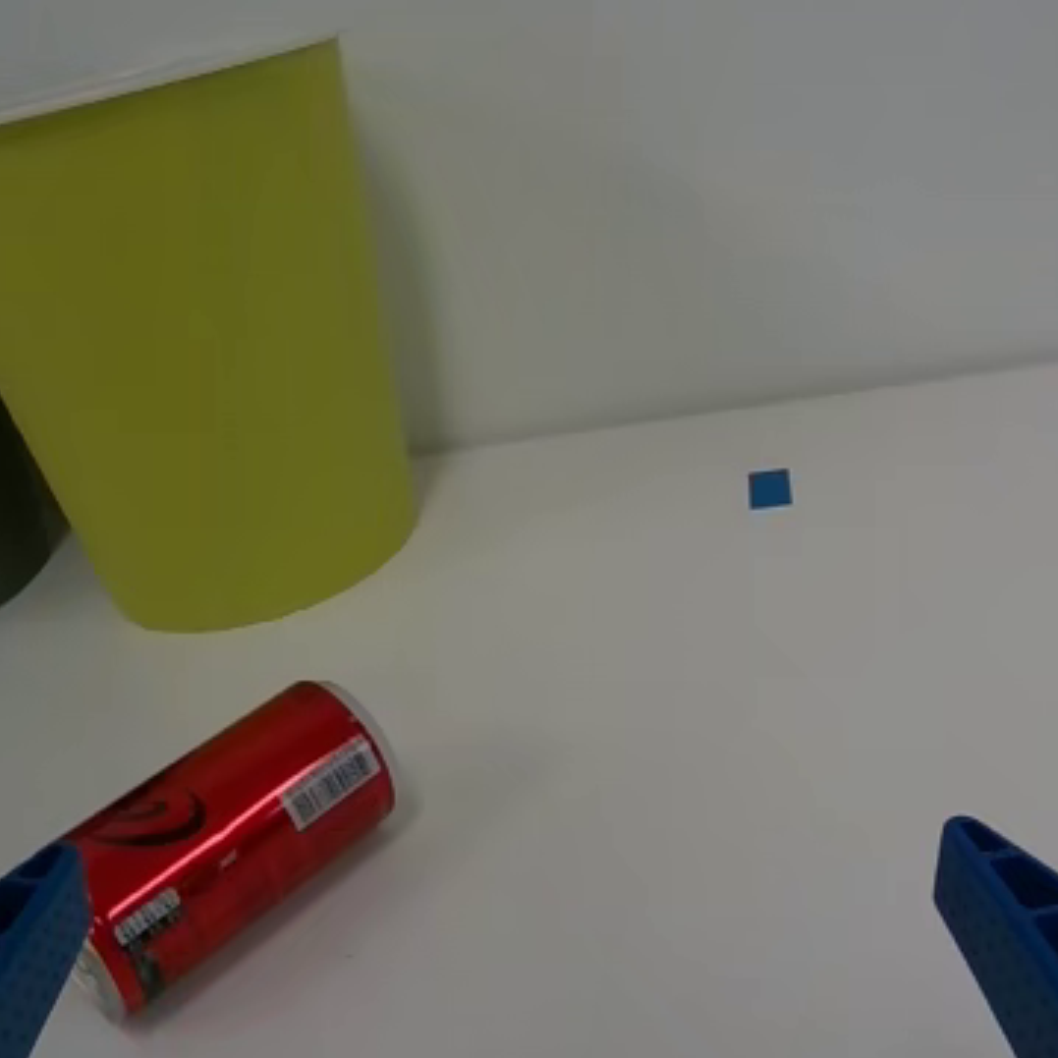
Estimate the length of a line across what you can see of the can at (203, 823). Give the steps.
Actual span: about 5.1 cm
Opposite edges: (162, 770), (266, 905)
Apparent span = sqrt((266 - 162)^2 + (905 - 770)^2) = 170 px
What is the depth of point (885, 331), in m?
0.61
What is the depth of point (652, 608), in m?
0.47
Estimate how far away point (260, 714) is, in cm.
36.3
